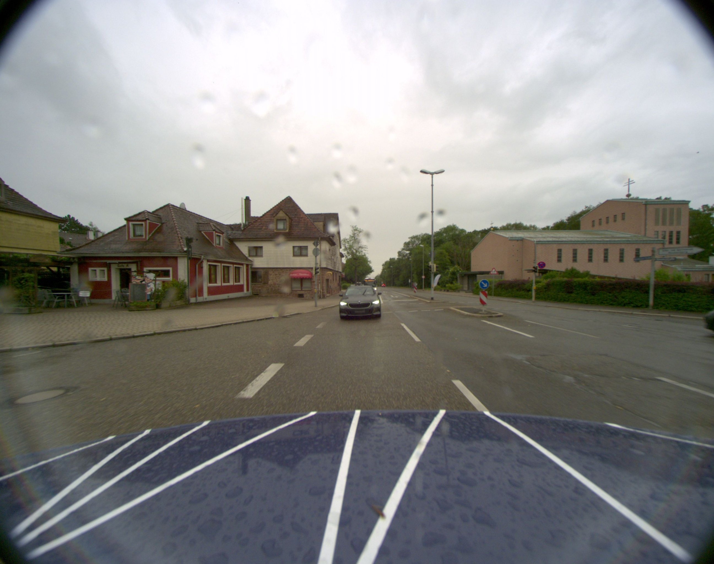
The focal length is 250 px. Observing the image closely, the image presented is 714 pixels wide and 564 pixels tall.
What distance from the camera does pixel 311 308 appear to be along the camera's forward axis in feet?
57.0

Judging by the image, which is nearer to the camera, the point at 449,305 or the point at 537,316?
the point at 537,316

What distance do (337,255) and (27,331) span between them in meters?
29.2

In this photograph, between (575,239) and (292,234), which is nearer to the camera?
(292,234)

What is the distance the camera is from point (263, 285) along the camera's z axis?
25850mm

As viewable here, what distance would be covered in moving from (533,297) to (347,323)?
20.5m

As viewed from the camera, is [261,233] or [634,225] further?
[634,225]

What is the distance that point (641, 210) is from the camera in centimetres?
4419

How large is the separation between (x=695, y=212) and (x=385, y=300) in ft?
223

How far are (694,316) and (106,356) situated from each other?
2432 centimetres

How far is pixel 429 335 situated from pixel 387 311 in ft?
22.7

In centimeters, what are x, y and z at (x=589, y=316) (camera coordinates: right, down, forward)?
(1196, 163, 1295)

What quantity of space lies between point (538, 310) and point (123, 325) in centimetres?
2174

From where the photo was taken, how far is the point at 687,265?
40560 millimetres

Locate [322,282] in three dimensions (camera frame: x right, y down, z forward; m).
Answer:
(-3.63, -0.28, 25.73)

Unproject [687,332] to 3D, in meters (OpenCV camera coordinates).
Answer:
(11.50, 1.67, 8.76)

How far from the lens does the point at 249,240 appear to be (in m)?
25.4

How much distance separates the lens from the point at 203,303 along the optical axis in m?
17.2

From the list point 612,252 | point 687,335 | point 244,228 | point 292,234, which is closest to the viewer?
point 687,335

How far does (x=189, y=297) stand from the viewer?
51.3 ft

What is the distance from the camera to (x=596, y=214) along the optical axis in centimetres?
5255

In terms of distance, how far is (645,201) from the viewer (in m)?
44.2

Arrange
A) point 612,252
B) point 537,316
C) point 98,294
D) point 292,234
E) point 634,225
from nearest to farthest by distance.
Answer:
point 537,316 → point 98,294 → point 292,234 → point 612,252 → point 634,225
